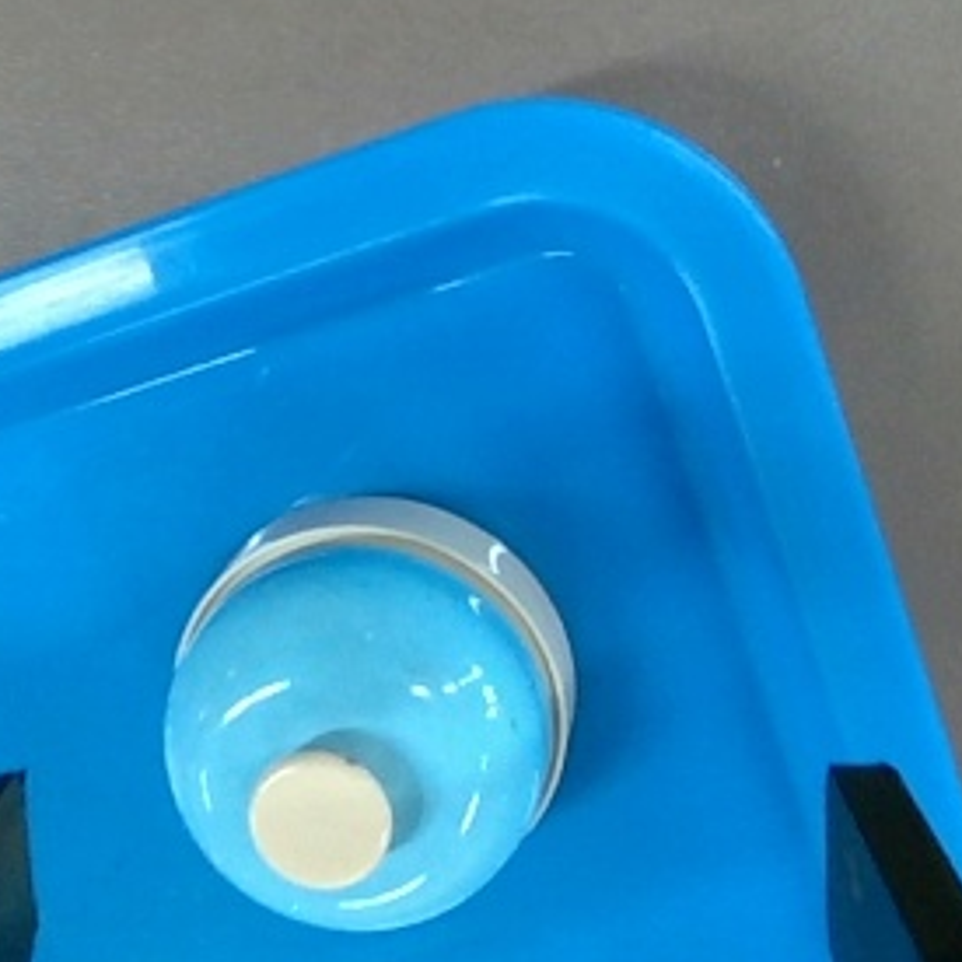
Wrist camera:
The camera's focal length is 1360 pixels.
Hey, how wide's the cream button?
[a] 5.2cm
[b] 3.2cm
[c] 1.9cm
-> c
